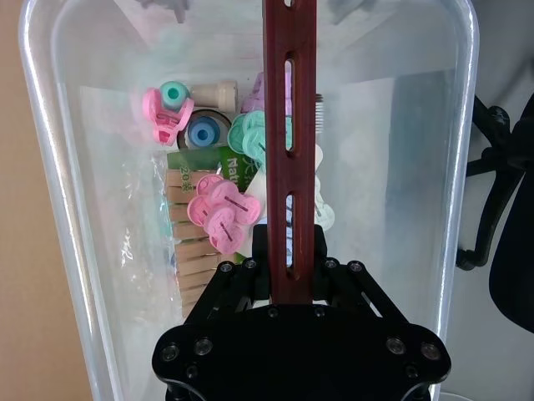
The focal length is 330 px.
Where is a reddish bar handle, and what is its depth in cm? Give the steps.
Position in the image: (289, 27)
Endpoints: (266, 151), (314, 151)
Size in pixels = 314 - 266 = 48 px
Actual size: about 2.1 cm
Distance from the camera = focal length * actual size / size in pixels = 330 * 2.1 / 48 = 14.4 cm
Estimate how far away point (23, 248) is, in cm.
34.6
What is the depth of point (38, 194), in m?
0.337
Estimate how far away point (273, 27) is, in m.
0.131
